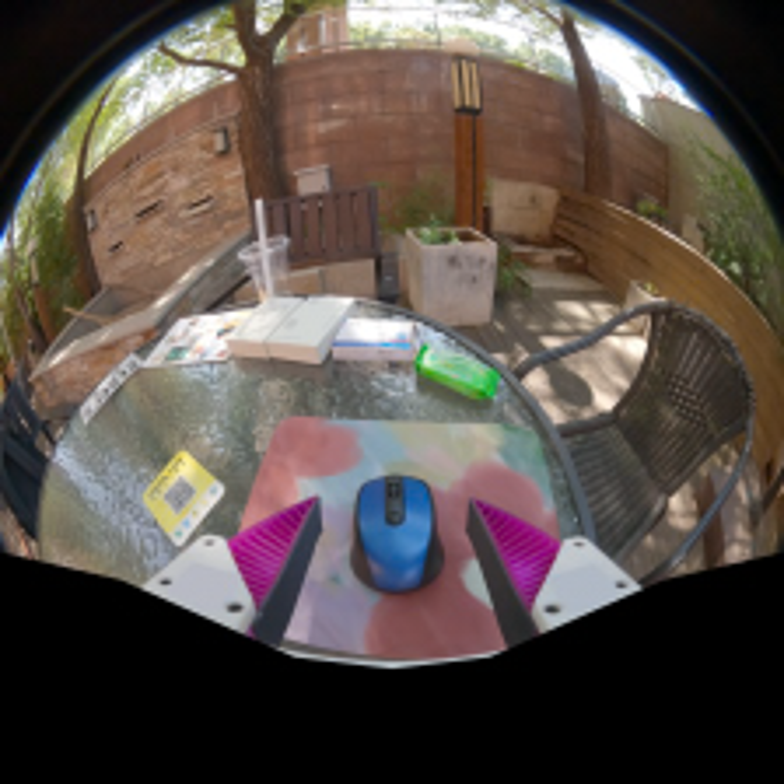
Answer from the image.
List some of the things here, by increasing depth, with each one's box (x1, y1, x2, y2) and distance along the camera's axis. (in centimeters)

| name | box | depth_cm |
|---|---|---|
| blue computer mouse | [350, 476, 444, 592] | 17.2 |
| yellow QR code card | [144, 452, 224, 546] | 23.6 |
| colorful mouse pad | [242, 416, 560, 658] | 24.9 |
| green plastic bottle | [416, 343, 500, 399] | 31.4 |
| white box | [266, 298, 354, 364] | 36.7 |
| white box | [224, 298, 304, 357] | 36.9 |
| white box | [332, 318, 416, 360] | 37.1 |
| clear plastic cup | [238, 234, 290, 301] | 42.0 |
| brown wooden chair | [266, 186, 399, 301] | 97.3 |
| white stone planter | [406, 228, 497, 326] | 156.0 |

